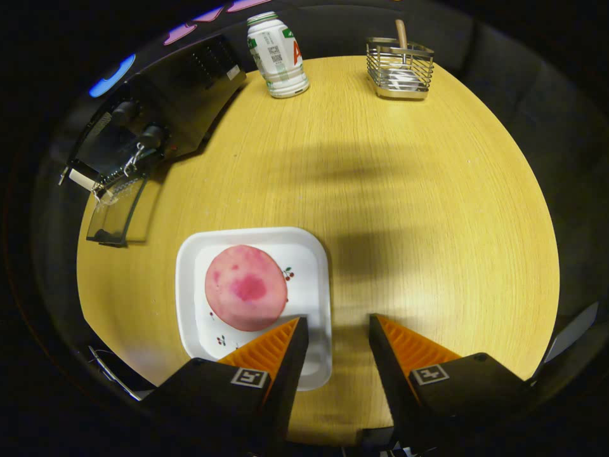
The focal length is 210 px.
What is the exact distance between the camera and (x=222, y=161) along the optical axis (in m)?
0.244

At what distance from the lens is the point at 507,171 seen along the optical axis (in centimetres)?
15.3

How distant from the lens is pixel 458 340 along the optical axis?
0.117m

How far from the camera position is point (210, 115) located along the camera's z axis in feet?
0.796

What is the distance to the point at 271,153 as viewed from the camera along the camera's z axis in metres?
0.226

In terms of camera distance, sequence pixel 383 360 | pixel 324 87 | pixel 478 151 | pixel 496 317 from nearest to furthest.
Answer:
pixel 383 360 < pixel 496 317 < pixel 478 151 < pixel 324 87

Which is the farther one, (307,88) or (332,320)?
(307,88)

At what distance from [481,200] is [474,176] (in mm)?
34

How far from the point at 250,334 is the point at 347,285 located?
0.104 metres

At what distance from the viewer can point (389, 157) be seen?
19.1 cm

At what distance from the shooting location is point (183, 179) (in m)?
0.255

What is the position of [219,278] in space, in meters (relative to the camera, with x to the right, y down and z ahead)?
(-0.084, 0.053, 0.185)

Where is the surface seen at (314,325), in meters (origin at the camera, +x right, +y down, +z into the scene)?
(0.006, 0.091, 0.154)

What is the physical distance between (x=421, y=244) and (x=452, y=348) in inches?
4.54

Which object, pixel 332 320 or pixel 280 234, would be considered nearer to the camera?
pixel 332 320

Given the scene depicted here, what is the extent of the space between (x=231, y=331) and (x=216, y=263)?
0.077 metres

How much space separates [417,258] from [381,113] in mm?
212

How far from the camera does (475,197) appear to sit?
155mm

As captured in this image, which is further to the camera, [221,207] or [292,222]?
[221,207]

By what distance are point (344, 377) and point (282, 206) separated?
0.620 ft

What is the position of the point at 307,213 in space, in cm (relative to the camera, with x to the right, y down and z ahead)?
(0.3, -1.6, 18.9)

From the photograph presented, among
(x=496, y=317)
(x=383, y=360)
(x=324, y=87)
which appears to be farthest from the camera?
(x=324, y=87)

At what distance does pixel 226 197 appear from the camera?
220 millimetres
